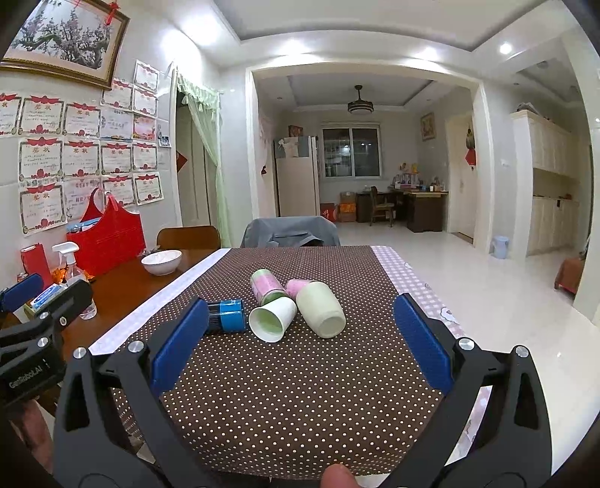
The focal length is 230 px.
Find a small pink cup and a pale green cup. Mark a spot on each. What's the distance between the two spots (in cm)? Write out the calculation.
Small pink cup: at (298, 287), depth ≈ 48.8 cm
Pale green cup: at (321, 307), depth ≈ 39.6 cm
Gap in the image plane ≈ 4.4 cm
Depth gap = 48.8 - 39.6 = 9.2 cm
Straight-line distance = sqrt(gap in the image plane^2 + depth gap^2) = sqrt(4.4^2 + 9.2^2) = 10.2 cm
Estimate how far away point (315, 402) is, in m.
0.251
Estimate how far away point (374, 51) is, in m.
1.995
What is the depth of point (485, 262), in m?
2.169
